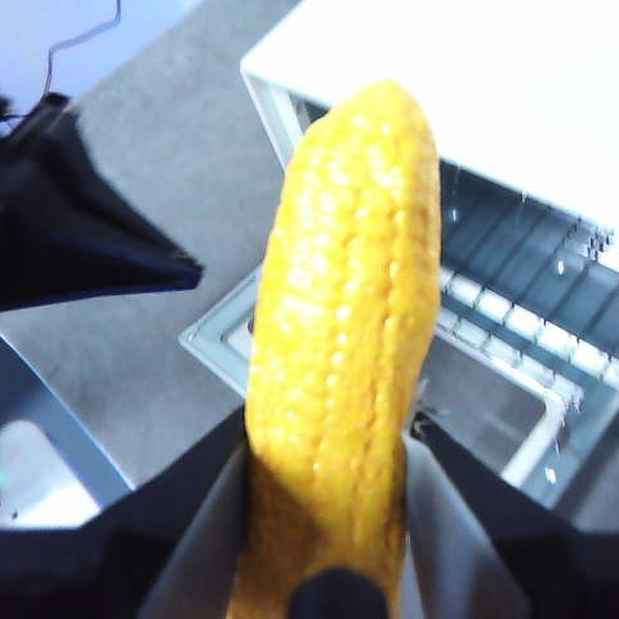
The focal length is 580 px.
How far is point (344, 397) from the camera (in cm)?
10.1
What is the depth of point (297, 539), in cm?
10.3
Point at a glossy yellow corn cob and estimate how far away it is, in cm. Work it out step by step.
Location: (344, 335)
Opposite edges: (253, 342), (422, 364)
Apparent size = √((422 - 253)² + (364 - 342)²) = 170 px
Physical size ≈ 3.2 cm
Depth = focal length · physical size / apparent size = 580 · 3.2 / 170 = 10.9 cm
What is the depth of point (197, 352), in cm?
52.1
